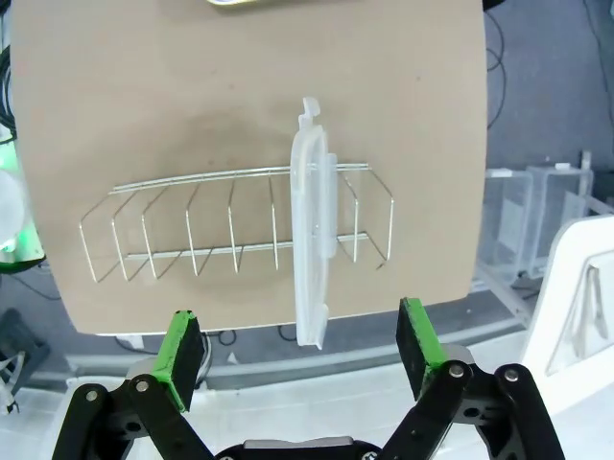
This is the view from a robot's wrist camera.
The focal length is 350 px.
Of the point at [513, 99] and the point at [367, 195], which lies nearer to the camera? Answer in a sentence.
Of the point at [513, 99] and the point at [367, 195], the camera is closer to the point at [367, 195].
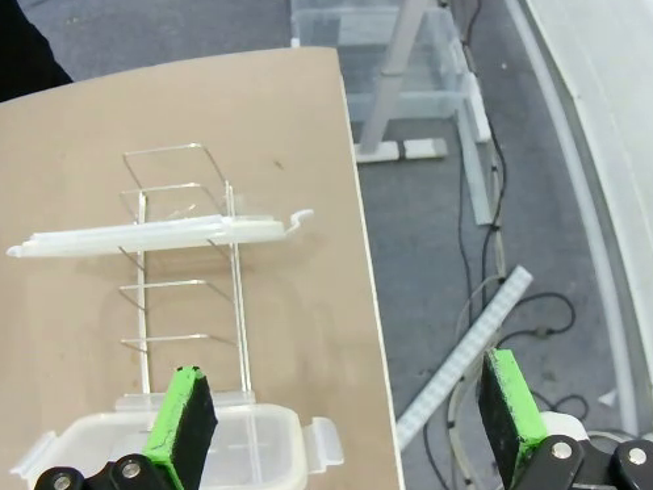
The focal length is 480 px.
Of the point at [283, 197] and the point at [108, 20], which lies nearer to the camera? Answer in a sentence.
Of the point at [283, 197] and the point at [108, 20], the camera is closer to the point at [283, 197].
